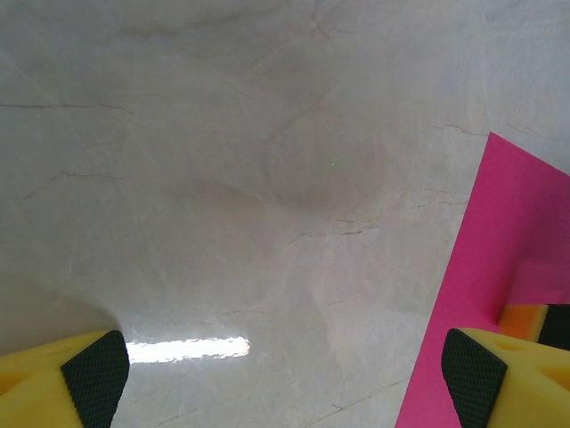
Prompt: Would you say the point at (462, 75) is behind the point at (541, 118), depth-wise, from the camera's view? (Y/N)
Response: N

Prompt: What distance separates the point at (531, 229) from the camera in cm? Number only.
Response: 20

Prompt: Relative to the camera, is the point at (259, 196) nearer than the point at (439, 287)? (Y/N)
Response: Y

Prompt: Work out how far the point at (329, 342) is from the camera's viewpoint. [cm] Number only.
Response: 14

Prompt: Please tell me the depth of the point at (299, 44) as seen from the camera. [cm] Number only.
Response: 10

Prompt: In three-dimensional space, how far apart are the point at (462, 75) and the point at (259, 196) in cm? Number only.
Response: 10

